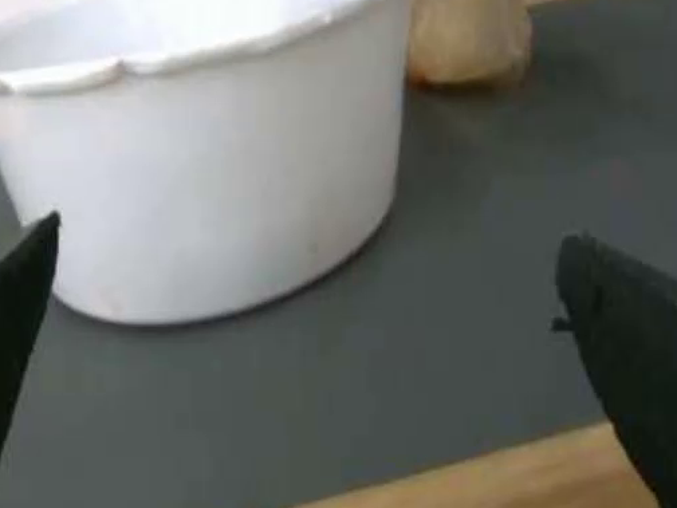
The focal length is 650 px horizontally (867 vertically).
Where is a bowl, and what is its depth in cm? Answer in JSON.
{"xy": [201, 149], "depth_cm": 23.2}
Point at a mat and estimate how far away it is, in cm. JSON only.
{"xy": [551, 203], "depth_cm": 29.3}
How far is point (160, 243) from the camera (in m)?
0.25
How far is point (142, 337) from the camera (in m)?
0.27
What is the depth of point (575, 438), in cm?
19.2
